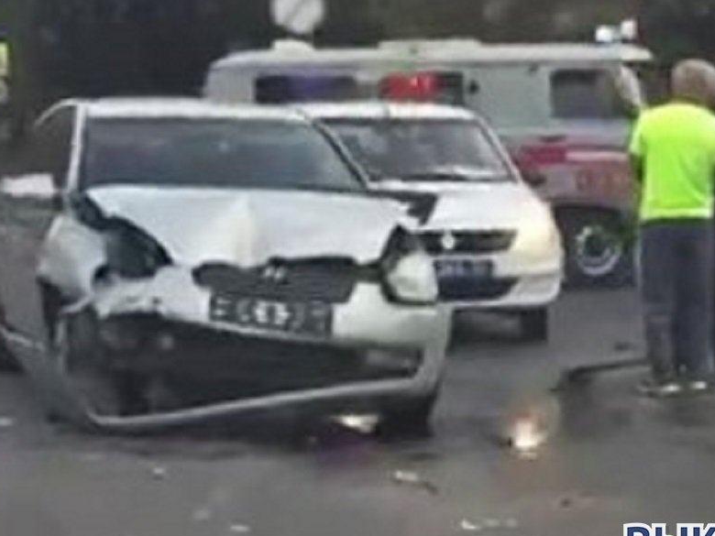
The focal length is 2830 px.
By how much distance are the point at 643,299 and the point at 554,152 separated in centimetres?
861

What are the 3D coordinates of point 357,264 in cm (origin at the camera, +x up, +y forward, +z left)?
(2, 1218, 0)

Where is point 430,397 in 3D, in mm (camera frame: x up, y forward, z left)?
(-565, 12397, -318)

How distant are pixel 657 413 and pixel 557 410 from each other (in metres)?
0.64

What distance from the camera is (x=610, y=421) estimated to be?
12952 millimetres

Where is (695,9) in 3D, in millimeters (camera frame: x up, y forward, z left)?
(3277, 35952, -4282)

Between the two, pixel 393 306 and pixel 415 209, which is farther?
pixel 415 209

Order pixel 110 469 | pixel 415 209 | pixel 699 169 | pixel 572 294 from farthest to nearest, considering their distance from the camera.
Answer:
pixel 572 294 → pixel 415 209 → pixel 699 169 → pixel 110 469

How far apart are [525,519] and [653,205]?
3.83m

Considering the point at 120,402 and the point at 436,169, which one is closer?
the point at 120,402

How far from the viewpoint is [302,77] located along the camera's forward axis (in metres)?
24.7

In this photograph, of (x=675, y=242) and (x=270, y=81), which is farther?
(x=270, y=81)

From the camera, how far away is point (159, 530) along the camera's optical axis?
9867 millimetres

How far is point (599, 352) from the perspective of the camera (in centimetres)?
1683

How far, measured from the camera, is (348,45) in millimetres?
43814

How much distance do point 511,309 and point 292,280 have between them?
564 cm

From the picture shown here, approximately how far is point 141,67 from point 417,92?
77.8ft

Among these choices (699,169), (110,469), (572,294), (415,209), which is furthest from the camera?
(572,294)

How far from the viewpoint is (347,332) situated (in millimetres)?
12059

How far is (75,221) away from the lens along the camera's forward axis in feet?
41.8

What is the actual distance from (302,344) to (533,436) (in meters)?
1.19

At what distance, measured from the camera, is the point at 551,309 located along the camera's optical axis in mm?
19311

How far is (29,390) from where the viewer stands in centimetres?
1443
